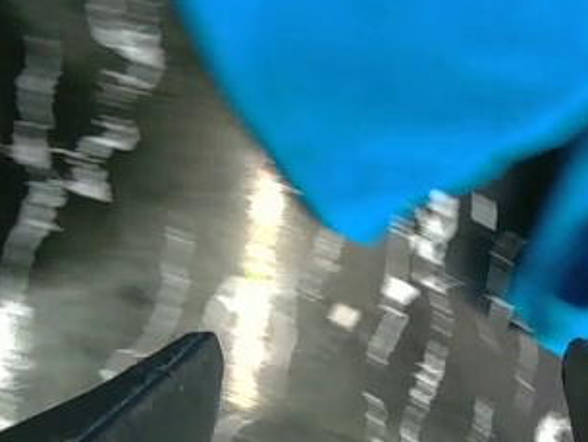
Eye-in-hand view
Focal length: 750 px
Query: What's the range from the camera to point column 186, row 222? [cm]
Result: 18.3 cm
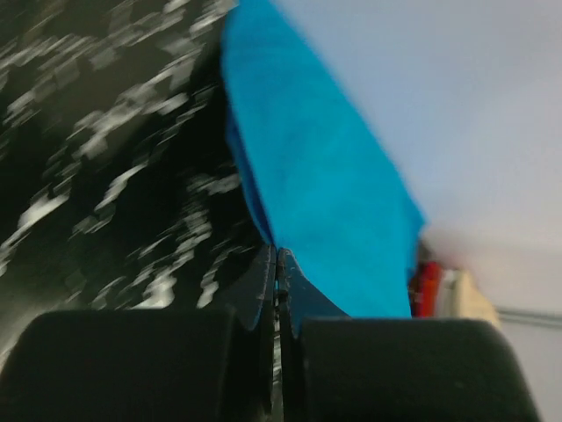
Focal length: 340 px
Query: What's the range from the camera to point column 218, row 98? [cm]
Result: 39.8 cm
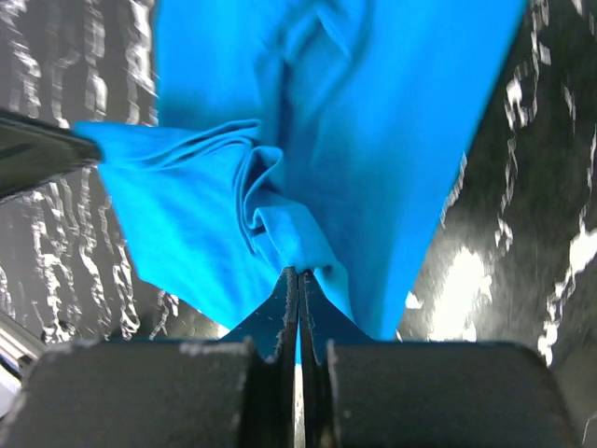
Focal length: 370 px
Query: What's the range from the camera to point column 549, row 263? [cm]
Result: 19.1 cm
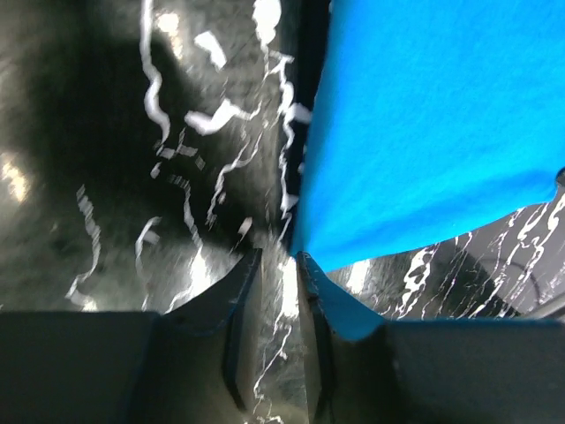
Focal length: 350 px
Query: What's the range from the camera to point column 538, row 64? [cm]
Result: 16.0 cm
